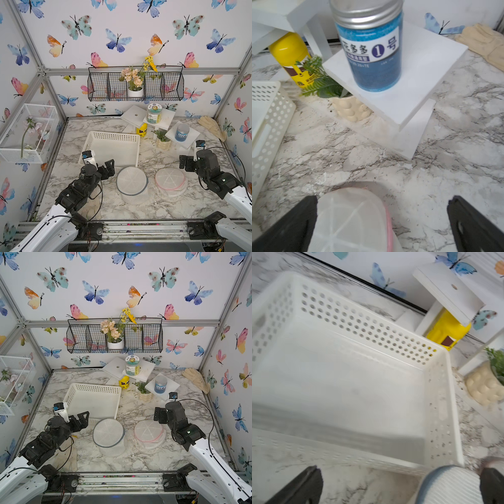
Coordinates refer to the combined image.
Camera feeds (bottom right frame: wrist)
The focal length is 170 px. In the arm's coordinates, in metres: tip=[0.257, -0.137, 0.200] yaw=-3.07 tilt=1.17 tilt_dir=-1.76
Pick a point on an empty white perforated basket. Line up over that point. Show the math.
Empty white perforated basket: at (444, 392)
Going straight down, the gripper lands at: (325, 496)
Error right in the image ~ 0.171 m
Error up in the image ~ 0.166 m
Image right, in the arm's axes = (cos(yaw), sin(yaw)) = (cos(-3.07), sin(-3.07)) = (-0.997, -0.072)
Image up, in the arm's axes = (-sin(yaw), cos(yaw)) = (0.072, -0.997)
Move = error right * image right + error up * image up = 0.171 * (-0.997, -0.072) + 0.166 * (0.072, -0.997) = (-0.159, -0.178) m
Goal = tip + move = (0.257, -0.137) + (-0.159, -0.178) = (0.098, -0.315) m
Length of the move = sqrt((-0.159)**2 + (-0.178)**2) = 0.239 m
Lined up already (within 0.02 m)? 0.239 >= 0.02, so no
